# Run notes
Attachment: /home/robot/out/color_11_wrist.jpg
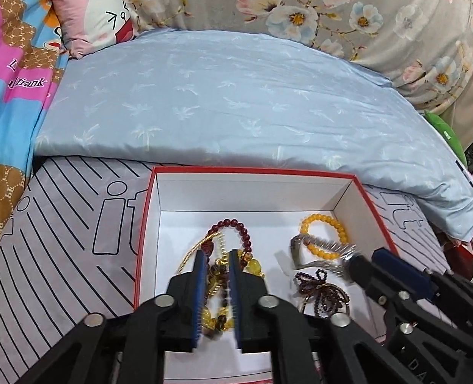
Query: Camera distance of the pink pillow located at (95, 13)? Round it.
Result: 48 cm
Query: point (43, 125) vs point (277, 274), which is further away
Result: point (43, 125)
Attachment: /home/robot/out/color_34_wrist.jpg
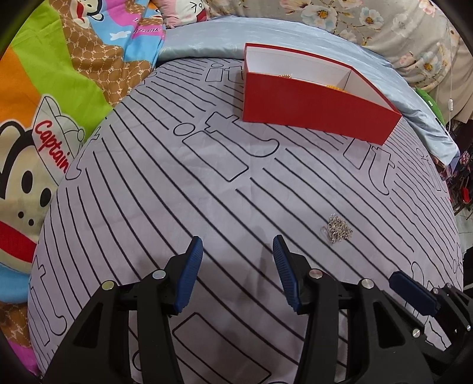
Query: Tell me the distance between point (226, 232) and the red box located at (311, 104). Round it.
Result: 17 cm
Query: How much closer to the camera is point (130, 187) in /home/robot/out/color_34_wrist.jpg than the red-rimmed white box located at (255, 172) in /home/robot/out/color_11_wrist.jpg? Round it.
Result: 8 cm
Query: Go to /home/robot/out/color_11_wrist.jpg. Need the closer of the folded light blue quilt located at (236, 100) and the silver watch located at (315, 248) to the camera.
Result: the silver watch
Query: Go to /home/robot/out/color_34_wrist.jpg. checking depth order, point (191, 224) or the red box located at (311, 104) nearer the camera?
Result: point (191, 224)
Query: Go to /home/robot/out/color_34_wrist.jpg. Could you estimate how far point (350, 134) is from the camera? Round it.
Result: 21 cm
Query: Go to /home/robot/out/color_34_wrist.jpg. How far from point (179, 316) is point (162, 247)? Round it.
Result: 6 cm
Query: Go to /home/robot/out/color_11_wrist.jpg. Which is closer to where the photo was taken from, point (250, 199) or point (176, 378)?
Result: point (176, 378)
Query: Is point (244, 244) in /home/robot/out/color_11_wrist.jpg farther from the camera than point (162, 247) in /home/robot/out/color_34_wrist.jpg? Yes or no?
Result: yes
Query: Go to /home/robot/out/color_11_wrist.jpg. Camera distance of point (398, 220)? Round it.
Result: 30 cm
